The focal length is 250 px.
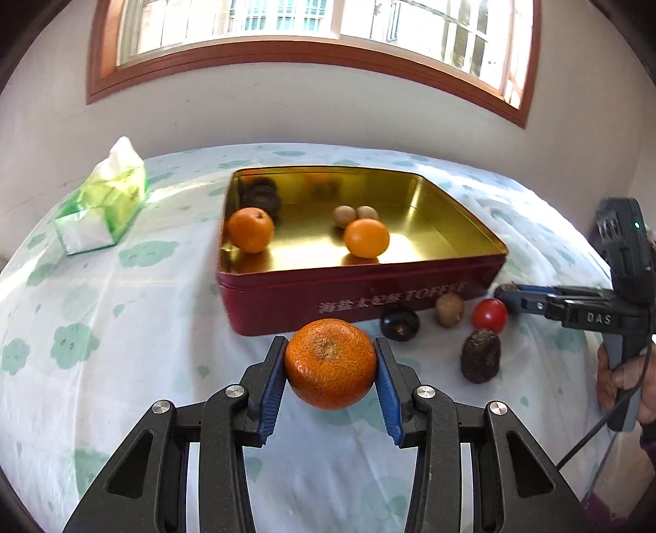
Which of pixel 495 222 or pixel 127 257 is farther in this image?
pixel 495 222

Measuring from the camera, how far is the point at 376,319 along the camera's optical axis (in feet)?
0.586

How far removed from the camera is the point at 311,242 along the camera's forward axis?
24.0 cm

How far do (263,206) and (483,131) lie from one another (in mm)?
863

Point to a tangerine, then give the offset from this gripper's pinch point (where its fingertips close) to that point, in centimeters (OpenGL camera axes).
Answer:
(330, 364), offset (0.1, 0.1, 3.6)

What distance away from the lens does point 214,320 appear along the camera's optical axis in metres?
0.160

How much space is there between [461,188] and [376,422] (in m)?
0.406

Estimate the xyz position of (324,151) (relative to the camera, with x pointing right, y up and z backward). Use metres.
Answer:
(-0.010, 0.278, -0.507)

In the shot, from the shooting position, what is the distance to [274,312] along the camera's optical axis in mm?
146

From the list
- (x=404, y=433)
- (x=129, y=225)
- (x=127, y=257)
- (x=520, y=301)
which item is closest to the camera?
(x=404, y=433)

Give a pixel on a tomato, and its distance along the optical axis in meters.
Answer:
[489, 315], 0.162 meters

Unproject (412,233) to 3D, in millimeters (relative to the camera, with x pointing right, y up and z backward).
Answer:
(95, 50, -274)

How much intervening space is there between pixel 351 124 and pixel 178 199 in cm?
53.4

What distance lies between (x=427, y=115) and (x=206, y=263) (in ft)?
2.497

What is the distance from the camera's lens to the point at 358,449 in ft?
0.361

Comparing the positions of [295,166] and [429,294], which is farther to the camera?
[295,166]

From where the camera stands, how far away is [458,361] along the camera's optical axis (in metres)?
0.155

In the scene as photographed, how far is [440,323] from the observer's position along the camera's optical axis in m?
0.181

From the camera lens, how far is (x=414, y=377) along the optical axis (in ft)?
0.288
